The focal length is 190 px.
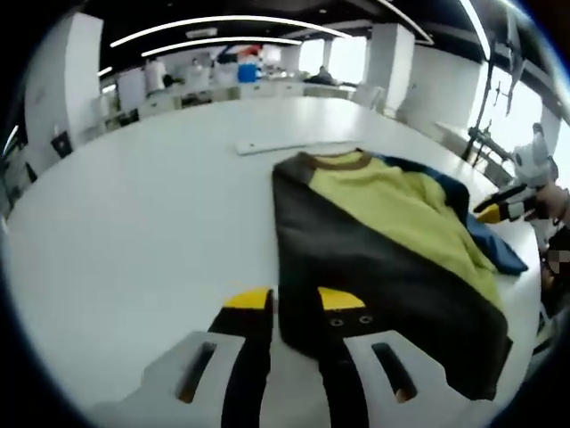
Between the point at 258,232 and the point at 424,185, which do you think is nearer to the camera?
the point at 258,232

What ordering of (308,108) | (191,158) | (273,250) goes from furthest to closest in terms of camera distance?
(308,108), (191,158), (273,250)

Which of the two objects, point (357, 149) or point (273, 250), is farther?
point (357, 149)

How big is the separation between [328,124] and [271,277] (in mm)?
448

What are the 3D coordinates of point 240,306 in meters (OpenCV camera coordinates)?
(-0.028, 0.051, 0.088)

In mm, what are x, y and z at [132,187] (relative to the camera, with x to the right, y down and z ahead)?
(-240, -33, 208)

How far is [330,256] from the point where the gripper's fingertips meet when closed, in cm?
3.8

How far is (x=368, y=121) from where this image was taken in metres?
0.57

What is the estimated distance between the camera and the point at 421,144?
48.2cm

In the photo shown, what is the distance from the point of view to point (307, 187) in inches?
8.51

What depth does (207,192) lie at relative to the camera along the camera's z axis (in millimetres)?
210

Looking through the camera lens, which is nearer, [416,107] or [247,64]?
[247,64]

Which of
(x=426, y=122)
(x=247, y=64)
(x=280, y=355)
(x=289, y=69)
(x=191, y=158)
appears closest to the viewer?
(x=280, y=355)

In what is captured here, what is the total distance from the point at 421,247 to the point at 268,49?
6.18 m

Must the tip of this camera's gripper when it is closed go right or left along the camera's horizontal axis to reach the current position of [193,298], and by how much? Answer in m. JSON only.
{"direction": "left", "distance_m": 0.070}

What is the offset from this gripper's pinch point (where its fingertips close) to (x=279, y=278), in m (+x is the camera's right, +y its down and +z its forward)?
(-0.007, 0.000, 0.009)

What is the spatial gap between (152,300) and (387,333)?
6.16 inches

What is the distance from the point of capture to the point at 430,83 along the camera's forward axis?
271.8 centimetres

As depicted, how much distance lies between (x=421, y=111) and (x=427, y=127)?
0.41 m

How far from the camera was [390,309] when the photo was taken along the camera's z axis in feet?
0.35

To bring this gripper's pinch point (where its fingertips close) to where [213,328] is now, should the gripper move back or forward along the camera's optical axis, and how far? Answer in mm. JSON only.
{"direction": "back", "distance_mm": 57}

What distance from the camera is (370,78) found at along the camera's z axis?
334.3 centimetres

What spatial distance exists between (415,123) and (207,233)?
4922mm

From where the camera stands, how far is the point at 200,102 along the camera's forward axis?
333.8 centimetres

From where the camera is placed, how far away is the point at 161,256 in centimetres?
13.6

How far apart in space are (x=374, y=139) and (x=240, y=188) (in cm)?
36.4

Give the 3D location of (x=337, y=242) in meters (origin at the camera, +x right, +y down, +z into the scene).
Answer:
(0.037, 0.028, 0.153)
